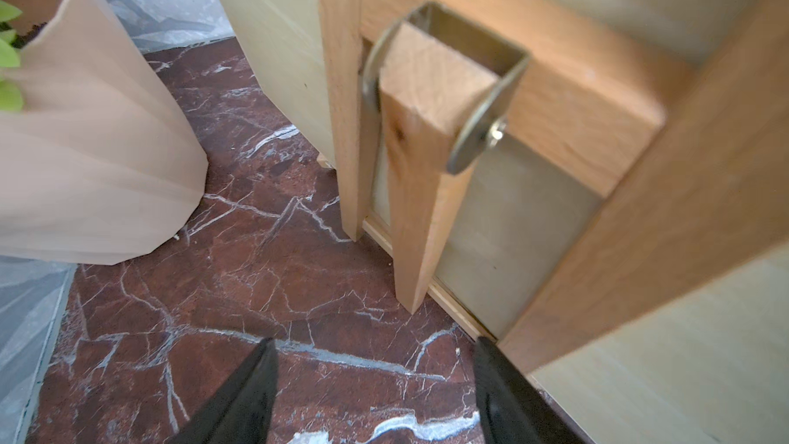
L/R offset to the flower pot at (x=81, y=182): Left by 0.193 m.
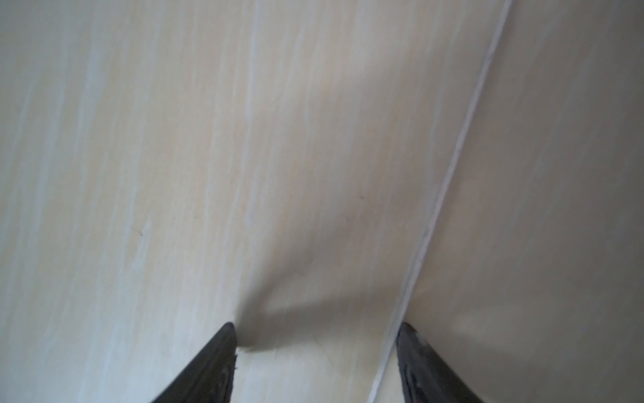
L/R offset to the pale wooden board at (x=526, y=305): Right by 0.085 m.
